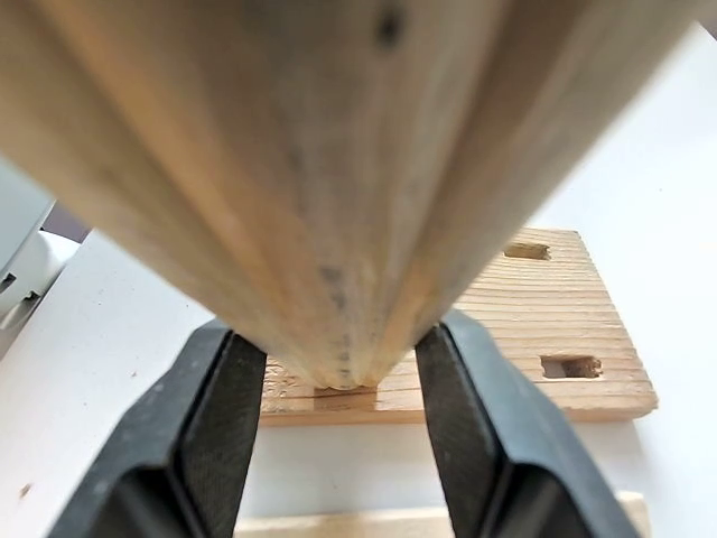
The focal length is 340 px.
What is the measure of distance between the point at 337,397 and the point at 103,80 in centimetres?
11.3

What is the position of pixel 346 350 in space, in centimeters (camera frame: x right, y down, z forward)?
(-0.2, 1.3, 7.5)

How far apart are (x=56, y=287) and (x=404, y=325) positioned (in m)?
0.247

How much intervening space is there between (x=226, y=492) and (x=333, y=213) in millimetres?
58

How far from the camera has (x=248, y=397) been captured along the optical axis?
0.249 feet

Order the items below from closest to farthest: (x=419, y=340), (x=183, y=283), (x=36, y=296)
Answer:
(x=183, y=283) < (x=419, y=340) < (x=36, y=296)

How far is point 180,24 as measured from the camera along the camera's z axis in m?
0.031

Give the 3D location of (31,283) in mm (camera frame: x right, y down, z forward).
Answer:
(-195, -4, 205)

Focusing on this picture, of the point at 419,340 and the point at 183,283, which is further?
the point at 419,340

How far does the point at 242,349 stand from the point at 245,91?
0.053 metres

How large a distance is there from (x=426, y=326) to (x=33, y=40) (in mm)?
71

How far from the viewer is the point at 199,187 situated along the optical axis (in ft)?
0.138

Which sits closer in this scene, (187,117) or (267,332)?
(187,117)

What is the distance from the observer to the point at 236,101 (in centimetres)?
3.5

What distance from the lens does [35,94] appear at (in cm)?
3.4

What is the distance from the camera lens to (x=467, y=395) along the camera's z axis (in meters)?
0.061

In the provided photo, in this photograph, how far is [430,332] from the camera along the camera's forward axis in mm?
76

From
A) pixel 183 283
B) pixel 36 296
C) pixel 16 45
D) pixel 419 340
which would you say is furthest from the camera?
pixel 36 296

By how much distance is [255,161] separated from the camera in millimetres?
39

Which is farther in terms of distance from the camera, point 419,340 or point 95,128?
point 419,340

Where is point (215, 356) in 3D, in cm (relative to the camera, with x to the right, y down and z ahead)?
(-2.7, 1.3, 6.7)

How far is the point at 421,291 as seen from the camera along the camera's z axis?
2.39 inches
